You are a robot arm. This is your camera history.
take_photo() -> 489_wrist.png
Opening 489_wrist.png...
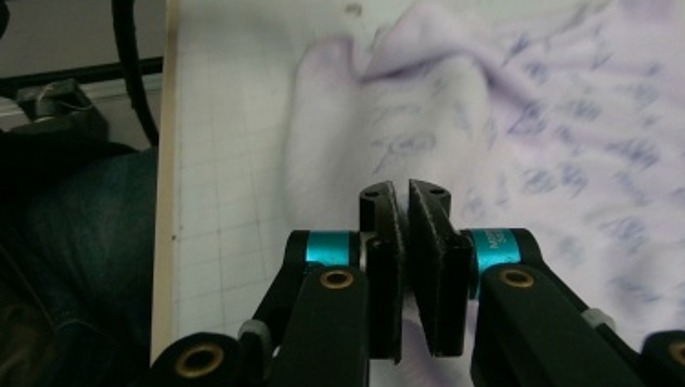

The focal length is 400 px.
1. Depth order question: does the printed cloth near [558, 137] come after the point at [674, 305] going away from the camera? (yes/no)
Yes
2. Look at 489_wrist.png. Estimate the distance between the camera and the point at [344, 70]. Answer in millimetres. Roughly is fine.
330 mm
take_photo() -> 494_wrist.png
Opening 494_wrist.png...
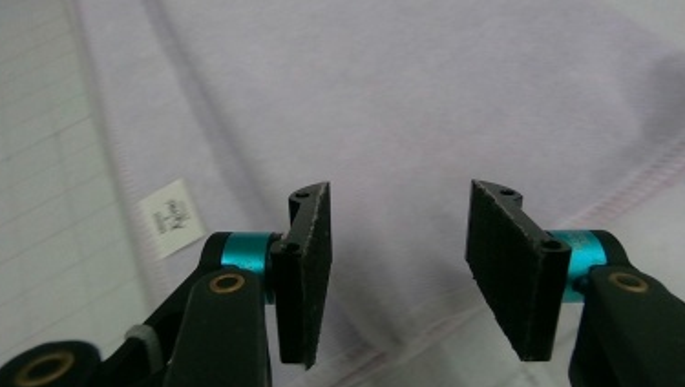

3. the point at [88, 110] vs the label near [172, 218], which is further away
The point at [88, 110]
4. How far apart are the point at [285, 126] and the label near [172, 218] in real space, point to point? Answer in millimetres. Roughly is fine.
59 mm
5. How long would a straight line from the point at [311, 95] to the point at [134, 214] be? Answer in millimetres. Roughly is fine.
89 mm
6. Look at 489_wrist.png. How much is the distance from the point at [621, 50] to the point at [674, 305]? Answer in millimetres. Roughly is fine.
239 mm
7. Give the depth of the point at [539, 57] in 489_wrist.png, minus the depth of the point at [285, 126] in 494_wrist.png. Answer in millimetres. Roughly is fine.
158 mm
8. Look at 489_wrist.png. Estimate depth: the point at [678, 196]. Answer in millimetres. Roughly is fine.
235 mm
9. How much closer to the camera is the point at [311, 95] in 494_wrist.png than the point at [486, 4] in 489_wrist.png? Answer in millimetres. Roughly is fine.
211 mm
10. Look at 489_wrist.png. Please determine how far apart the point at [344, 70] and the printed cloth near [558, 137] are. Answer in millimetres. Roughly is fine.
172 mm
